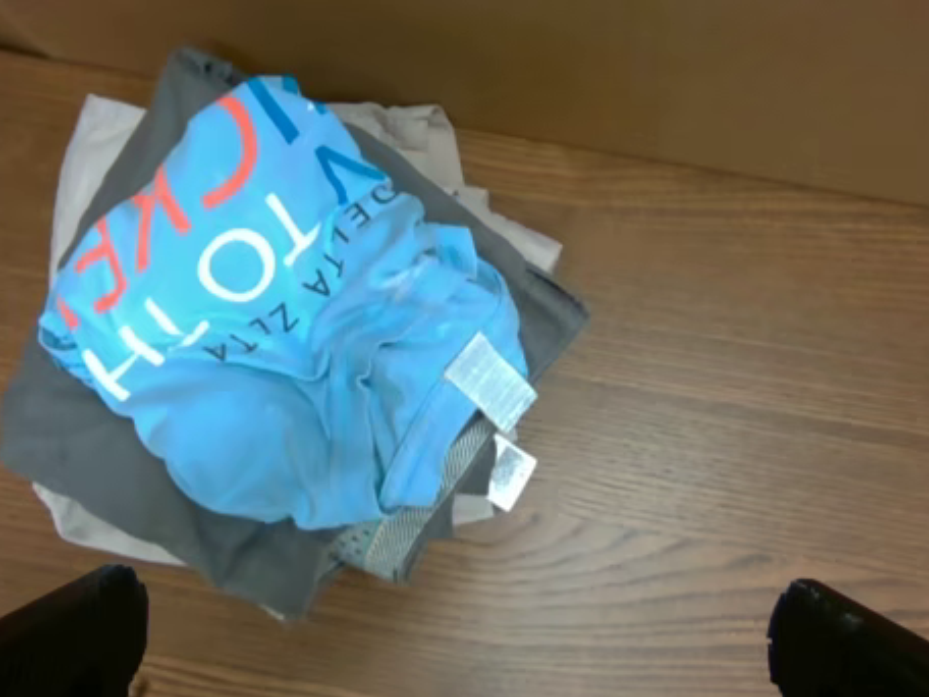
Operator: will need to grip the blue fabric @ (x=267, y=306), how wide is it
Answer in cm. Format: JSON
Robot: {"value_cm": 19.8}
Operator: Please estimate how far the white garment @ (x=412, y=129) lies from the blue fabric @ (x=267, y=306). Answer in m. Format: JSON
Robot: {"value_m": 0.185}
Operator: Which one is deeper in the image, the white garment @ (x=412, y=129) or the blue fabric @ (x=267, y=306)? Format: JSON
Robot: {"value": "white garment"}
